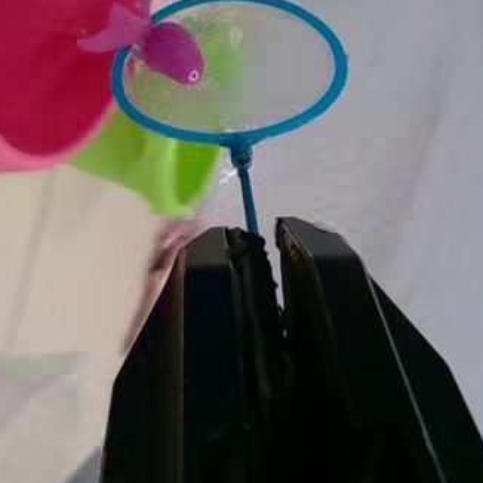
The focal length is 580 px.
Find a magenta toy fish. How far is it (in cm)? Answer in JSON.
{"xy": [168, 46], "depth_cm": 18.9}
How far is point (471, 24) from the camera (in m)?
0.680
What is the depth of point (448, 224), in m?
0.688
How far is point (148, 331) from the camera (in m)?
0.070
